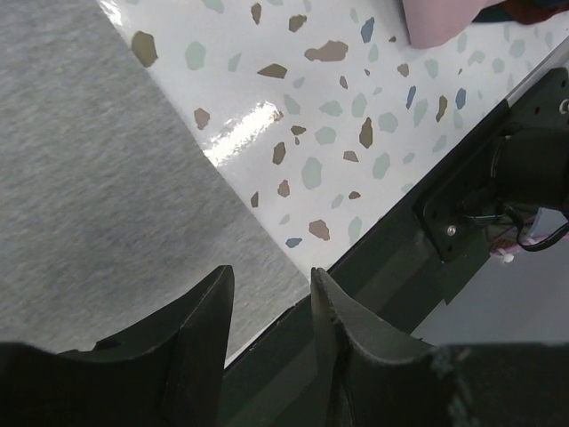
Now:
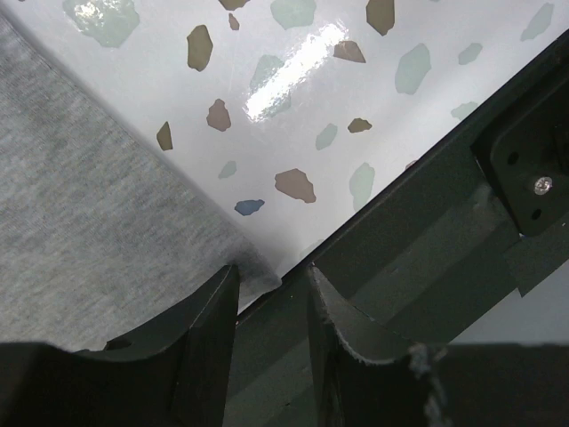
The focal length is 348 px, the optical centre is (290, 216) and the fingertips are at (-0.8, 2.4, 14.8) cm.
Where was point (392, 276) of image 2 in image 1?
[372, 288]
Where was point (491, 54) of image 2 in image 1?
[419, 158]
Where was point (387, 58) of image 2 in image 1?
[369, 159]
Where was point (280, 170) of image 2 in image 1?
[311, 220]
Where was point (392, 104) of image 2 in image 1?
[371, 183]
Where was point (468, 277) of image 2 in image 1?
[415, 290]
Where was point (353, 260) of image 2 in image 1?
[349, 277]
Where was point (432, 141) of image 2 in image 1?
[391, 206]
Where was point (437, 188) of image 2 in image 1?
[395, 232]
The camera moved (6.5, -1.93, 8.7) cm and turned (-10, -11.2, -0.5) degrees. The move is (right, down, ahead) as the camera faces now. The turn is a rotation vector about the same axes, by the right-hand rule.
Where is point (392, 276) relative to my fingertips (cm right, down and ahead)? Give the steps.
In image 1: (372, 288)
Lens distortion: small
With the camera's turn undone = (372, 288) rotated by (10, 11.2, 0.5) degrees = (445, 230)
Shift in x = 445 - 392 = 53 px
Pixels from centre = 445 - 290 = 155 px
Depth = (focal length · move right - pixels from centre · move ahead) / shift = (348 · 6.5 - 155 · 8.7) / 53 = (2262 - 1348.5) / 53 = 913.5 / 53 = 17.2 cm
Right of the camera = (x - centre x) · depth / focal length = (392 - 290) · 17.2 / 348 = 5.0 cm
Down from the camera = (y - centre y) · depth / focal length = (276 - 216) · 17.2 / 348 = 3.0 cm
Offset = (right, down, depth) - fingertips = (5.0, 3.0, 17.2) - (-0.8, 2.4, 14.8) = (5.8, 0.6, 2.4) cm
Between the fingers? no
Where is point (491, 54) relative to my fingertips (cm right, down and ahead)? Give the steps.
In image 1: (419, 158)
Lens distortion: small
With the camera's turn undone = (419, 158) rotated by (10, 11.2, 0.5) degrees = (514, 85)
Shift in y = 85 - 54 = 31 px
Pixels from centre = 85 - 216 = -131 px
Depth = (focal length · move down - pixels from centre · move ahead) / shift = (348 · (-1.93) - (-131) · 8.7) / 31 = (-671.64 - (-1139.7)) / 31 = 468.06 / 31 = 15.1 cm
Right of the camera ≈ 8.9 cm
Down from the camera ≈ -7.1 cm
Offset = (right, down, depth) - fingertips = (8.9, -7.1, 15.1) - (-0.8, 2.4, 14.8) = (9.7, -9.5, 0.3) cm
Between the fingers? no
